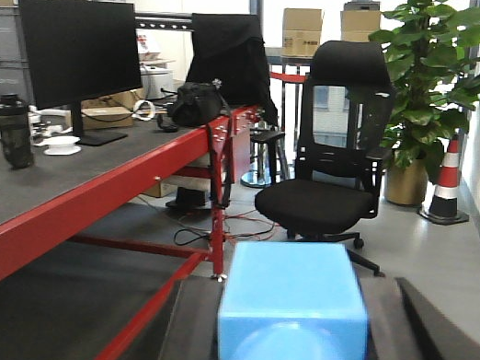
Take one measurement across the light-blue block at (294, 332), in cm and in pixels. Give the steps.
True size ≈ 2.7 cm
Edges: (218, 332), (367, 332)
Size in the image = 367 - 218 = 149 px
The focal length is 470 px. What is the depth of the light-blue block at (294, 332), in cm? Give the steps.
Depth = focal length × true size / size in the image = 470 × 2.7 / 149 = 8.5 cm
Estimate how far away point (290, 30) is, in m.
2.798
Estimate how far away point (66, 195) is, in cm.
116.9
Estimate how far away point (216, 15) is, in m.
2.097
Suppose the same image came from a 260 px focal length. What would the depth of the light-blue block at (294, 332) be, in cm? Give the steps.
Depth = focal length × true size / size in the image = 260 × 2.7 / 149 = 4.7 cm
